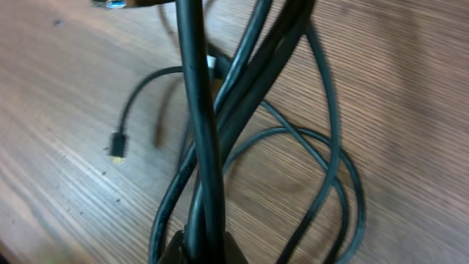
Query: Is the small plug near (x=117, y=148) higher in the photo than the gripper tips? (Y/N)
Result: Y.
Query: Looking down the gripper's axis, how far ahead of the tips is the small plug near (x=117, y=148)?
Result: Around 187 millimetres.
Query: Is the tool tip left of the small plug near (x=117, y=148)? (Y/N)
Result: N.
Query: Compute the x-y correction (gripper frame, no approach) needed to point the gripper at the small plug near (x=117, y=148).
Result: Left by 93 millimetres; down by 52 millimetres.
